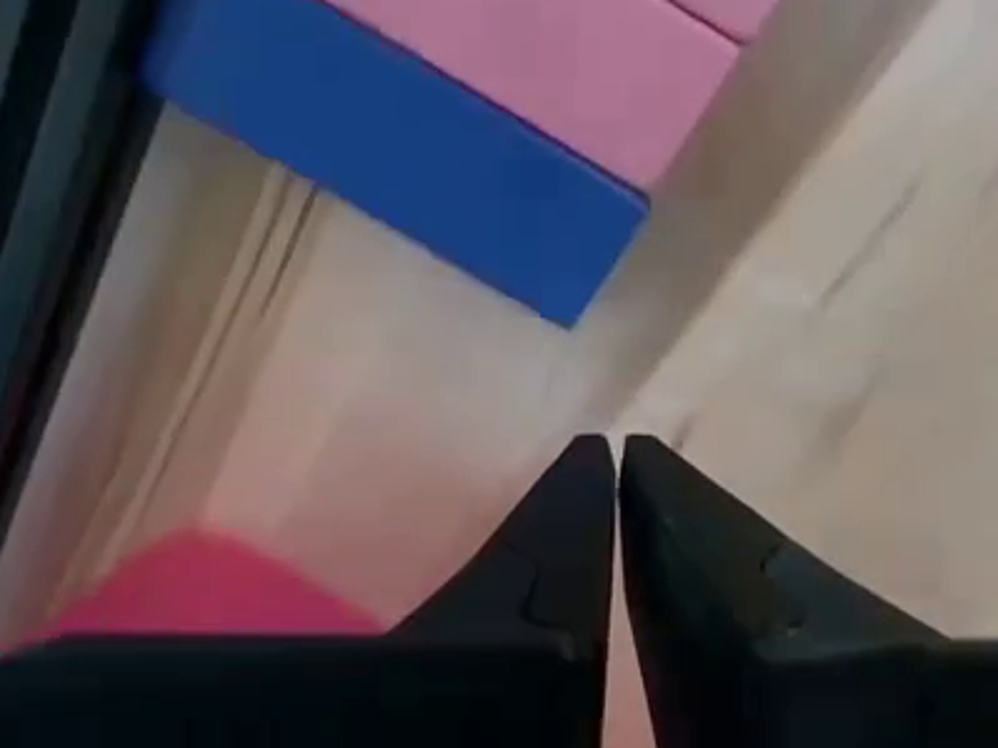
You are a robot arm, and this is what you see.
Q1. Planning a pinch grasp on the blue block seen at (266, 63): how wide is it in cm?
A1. 2.3

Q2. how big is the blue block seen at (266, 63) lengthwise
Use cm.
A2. 7.3

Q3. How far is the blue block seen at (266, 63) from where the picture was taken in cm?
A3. 11.5

